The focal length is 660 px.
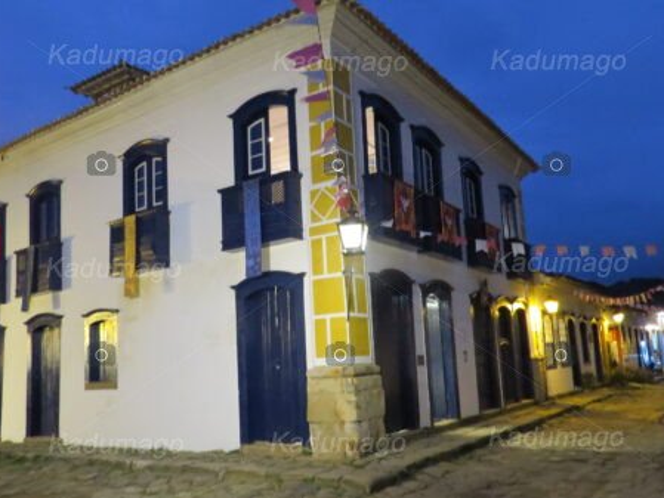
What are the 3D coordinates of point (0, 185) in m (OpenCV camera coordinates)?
(-7.91, -1.52, 15.93)

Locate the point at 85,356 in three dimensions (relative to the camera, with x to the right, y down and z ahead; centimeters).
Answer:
(-489, 214, 1320)

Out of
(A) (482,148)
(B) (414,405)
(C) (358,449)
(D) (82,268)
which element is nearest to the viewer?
(C) (358,449)

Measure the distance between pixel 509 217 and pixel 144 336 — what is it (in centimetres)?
1091

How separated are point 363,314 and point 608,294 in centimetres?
2090

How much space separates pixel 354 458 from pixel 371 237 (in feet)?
11.6

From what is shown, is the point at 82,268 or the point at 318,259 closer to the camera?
the point at 318,259

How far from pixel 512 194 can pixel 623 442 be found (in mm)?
9173

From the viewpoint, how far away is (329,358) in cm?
989

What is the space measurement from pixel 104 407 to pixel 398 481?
22.0 feet

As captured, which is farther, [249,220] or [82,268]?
[82,268]

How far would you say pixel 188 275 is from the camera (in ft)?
38.4

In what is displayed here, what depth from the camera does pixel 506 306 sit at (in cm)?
1675

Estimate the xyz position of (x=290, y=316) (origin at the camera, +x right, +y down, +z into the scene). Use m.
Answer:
(-0.65, 1.07, 10.47)

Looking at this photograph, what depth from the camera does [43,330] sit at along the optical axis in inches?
564

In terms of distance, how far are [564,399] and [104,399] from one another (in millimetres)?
12321

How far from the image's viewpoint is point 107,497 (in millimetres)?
8616

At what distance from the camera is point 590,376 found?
22646 millimetres

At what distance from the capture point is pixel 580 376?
22245 millimetres

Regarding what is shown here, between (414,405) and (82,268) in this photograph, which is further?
(82,268)

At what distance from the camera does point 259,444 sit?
10.4 metres

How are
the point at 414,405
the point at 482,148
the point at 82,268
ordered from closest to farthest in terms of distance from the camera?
1. the point at 414,405
2. the point at 82,268
3. the point at 482,148

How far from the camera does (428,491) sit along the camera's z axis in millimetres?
8067
